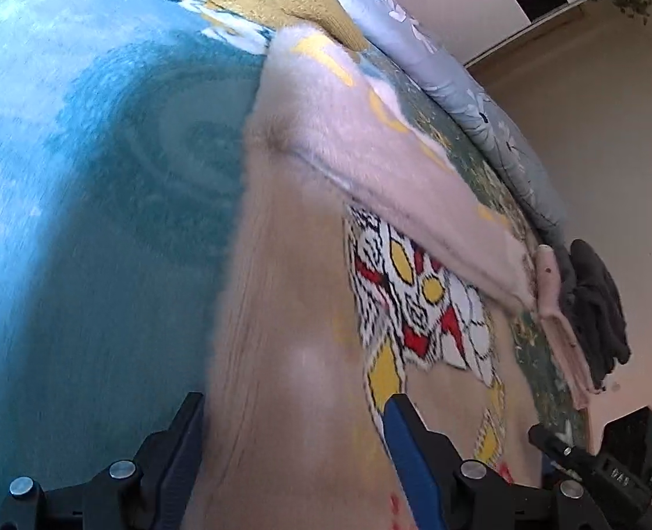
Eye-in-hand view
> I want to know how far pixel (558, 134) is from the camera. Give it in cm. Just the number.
230.8
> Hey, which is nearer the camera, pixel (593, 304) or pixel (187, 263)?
pixel (187, 263)
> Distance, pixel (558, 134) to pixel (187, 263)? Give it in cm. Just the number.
310.8
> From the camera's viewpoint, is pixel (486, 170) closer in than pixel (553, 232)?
Yep
